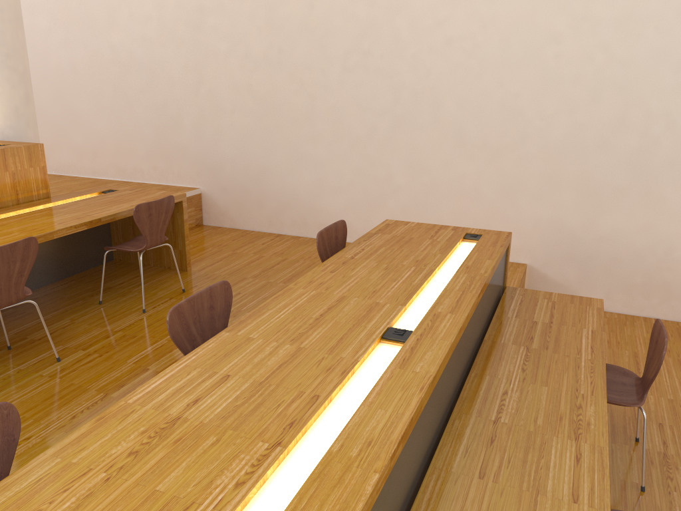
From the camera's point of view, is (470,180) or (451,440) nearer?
(451,440)

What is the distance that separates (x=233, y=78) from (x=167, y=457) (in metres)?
4.57

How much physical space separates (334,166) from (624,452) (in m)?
3.26

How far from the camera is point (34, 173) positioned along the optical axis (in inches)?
160

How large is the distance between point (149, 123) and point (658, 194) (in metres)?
4.59

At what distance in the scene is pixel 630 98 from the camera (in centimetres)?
422

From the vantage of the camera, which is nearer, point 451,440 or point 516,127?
point 451,440

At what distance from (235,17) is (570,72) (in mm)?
2879

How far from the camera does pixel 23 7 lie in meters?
6.11

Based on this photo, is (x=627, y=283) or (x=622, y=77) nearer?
(x=622, y=77)

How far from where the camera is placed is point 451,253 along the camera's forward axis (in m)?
3.04

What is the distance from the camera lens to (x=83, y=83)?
607 cm

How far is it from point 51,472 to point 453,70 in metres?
4.14

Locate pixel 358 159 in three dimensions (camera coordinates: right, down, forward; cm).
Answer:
(15, -84, 514)

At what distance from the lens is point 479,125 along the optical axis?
4668 mm

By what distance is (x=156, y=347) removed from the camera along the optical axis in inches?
129

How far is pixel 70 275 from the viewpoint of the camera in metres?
4.40

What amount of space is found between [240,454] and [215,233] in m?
4.41

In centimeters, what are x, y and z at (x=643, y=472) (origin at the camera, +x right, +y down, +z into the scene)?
(135, 97, 263)

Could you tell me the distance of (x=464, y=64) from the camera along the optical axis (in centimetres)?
459

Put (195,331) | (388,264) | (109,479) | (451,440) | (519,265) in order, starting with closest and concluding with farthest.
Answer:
(109,479) → (451,440) → (195,331) → (388,264) → (519,265)

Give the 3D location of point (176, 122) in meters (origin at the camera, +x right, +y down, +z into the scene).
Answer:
(-1.60, -1.30, 5.76)

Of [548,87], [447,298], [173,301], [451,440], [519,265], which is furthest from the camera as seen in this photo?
[519,265]
